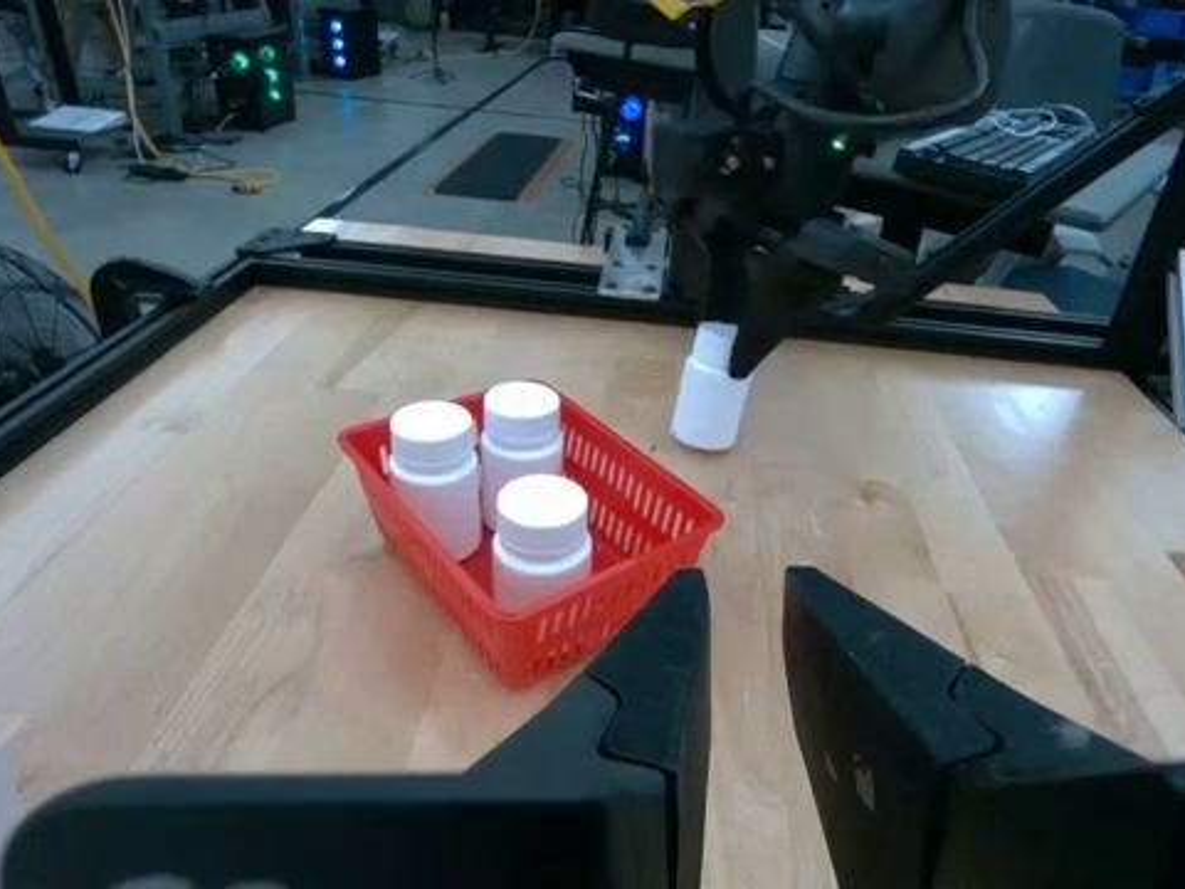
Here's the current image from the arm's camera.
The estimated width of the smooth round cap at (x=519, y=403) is 3.4 centimeters.
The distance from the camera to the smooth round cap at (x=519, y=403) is 37.7 centimeters.
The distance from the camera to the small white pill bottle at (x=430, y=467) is 35.4 centimeters.
